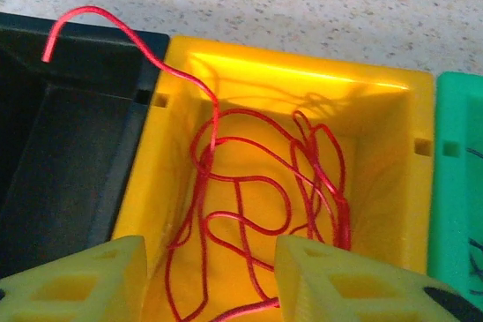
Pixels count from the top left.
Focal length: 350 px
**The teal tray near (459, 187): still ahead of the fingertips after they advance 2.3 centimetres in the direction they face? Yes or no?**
yes

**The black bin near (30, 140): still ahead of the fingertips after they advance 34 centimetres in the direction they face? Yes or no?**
no

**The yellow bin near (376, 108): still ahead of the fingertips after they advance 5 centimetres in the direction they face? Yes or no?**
yes

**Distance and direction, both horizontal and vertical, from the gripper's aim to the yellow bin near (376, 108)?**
The offset is 8.3 centimetres right and 0.4 centimetres up.

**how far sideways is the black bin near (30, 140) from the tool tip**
Just about 12.4 centimetres left.

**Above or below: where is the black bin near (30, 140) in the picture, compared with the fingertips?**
The black bin near (30, 140) appears above the fingertips in the picture.

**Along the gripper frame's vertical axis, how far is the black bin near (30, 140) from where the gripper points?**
The TCP, moving up or down in the gripper's frame to center on the black bin near (30, 140), needs to go 4.4 centimetres down.

